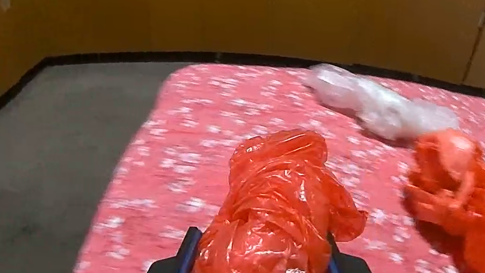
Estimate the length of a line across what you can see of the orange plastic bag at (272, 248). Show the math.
Actual span ≈ 4.3 cm
Edges: (206, 229), (327, 265)
Span in the image = √((327 - 206)² + (265 - 229)²) = 126 px
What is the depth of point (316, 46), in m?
1.478
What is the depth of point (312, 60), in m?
1.538
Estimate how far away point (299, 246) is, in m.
0.088
